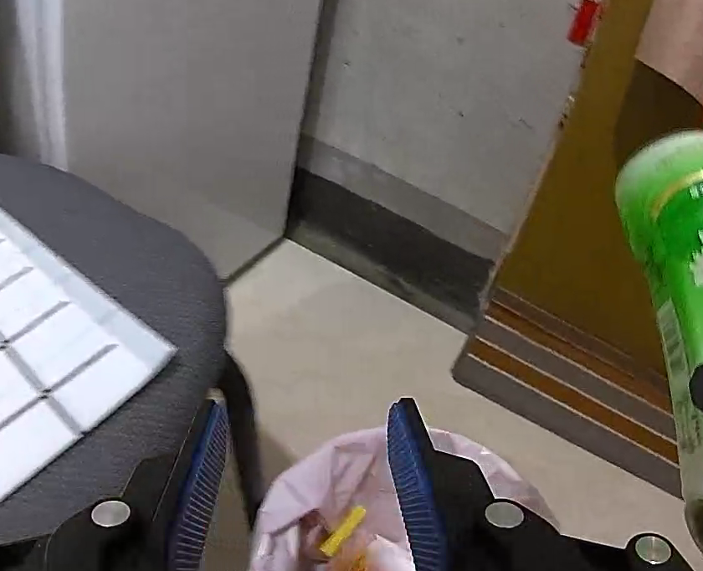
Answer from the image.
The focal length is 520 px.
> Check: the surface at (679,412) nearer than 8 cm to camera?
Nope
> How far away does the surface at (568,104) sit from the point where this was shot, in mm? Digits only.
734
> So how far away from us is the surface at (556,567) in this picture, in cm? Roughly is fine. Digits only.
6
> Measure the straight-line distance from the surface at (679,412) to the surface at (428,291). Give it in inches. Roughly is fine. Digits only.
35
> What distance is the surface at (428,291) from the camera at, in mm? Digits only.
1060
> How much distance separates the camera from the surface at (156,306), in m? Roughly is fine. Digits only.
0.23
